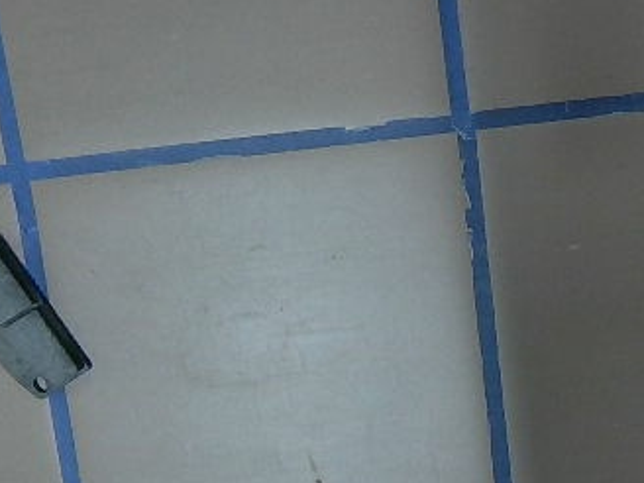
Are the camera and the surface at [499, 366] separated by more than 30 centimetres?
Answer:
Yes
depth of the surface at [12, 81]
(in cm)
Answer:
About 50.4 centimetres from the camera.
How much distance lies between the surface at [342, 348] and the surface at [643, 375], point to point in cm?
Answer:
Roughly 16.7 centimetres.
